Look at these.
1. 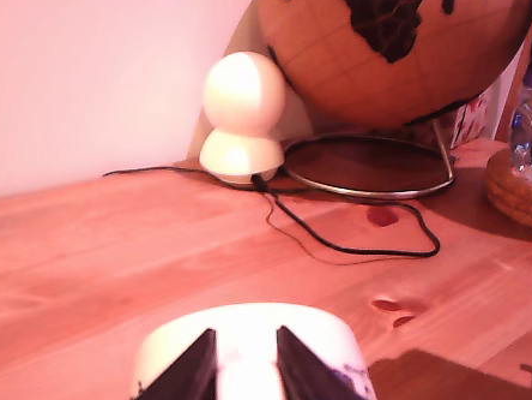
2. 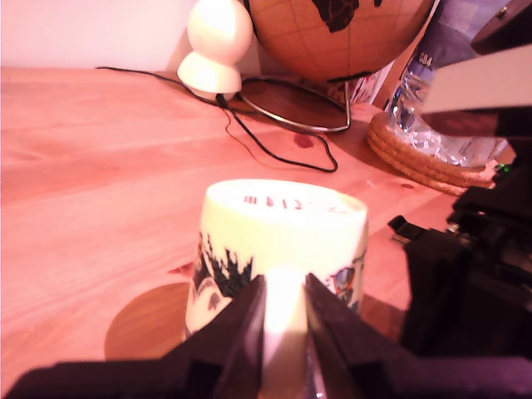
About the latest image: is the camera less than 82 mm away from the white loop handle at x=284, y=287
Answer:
No
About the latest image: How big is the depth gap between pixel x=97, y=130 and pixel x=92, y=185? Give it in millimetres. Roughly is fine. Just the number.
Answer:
63
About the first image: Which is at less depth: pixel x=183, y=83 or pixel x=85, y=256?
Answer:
pixel x=85, y=256
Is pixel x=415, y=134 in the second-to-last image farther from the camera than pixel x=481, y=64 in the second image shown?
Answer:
Yes
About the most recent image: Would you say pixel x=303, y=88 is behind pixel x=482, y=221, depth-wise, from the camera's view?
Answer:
Yes
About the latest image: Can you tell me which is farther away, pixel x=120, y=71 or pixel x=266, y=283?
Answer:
pixel x=120, y=71
